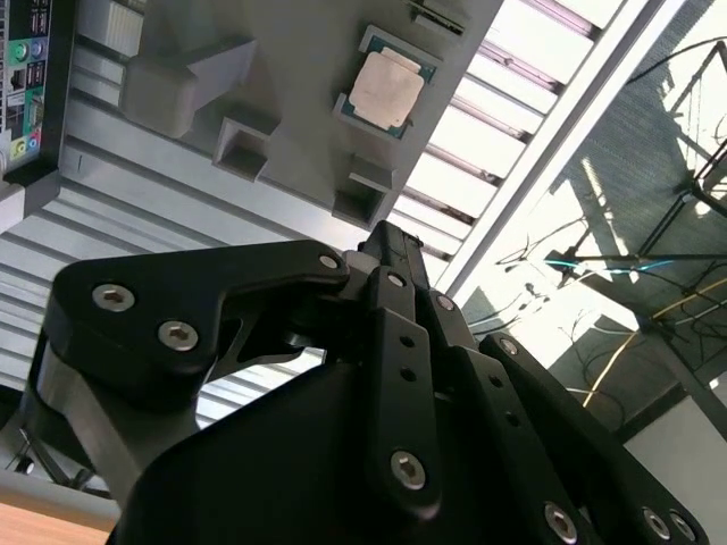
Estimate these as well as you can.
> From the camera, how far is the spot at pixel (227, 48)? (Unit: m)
0.273m
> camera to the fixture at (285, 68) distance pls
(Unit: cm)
32.0cm
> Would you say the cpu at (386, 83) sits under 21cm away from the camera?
no
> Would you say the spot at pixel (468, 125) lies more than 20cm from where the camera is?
yes
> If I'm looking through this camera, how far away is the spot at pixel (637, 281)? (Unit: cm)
135.4cm
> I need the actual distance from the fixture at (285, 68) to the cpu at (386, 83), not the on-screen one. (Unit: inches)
2.9in
